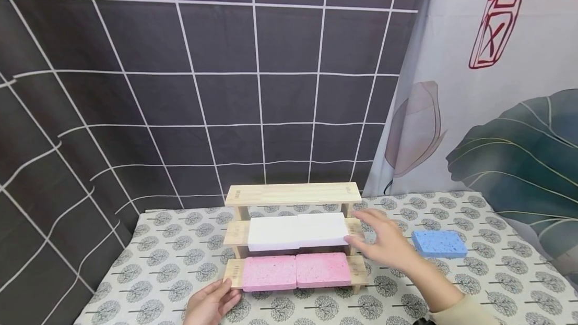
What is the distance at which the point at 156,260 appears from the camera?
59.2 centimetres

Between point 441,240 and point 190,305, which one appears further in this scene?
point 441,240

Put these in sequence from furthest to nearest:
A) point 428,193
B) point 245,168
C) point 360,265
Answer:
point 428,193 → point 245,168 → point 360,265

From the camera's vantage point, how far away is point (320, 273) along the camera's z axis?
0.477m

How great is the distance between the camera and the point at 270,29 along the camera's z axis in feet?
1.514

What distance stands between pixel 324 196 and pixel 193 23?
0.441 meters

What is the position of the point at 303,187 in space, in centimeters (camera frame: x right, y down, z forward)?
(3.4, 6.6, 57.3)

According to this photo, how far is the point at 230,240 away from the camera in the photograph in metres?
0.516

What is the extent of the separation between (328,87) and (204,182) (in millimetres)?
419

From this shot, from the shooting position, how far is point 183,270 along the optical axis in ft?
1.867

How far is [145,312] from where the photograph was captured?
19.43 inches

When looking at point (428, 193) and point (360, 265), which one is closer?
point (360, 265)

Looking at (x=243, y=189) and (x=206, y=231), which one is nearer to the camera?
(x=243, y=189)

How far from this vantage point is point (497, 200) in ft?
2.209

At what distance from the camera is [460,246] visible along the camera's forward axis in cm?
56.5

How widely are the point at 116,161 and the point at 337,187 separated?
0.528m

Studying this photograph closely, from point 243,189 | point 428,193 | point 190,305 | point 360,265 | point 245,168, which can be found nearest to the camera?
point 190,305

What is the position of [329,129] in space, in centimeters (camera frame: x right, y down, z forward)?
(9.9, -9.0, 59.3)

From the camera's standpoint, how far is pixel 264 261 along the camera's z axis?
50.7 cm

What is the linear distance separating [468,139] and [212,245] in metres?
0.746

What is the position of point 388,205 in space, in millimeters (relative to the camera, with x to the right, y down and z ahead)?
(298, 144, 718)

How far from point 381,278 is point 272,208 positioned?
35.3 centimetres

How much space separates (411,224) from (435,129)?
0.951ft
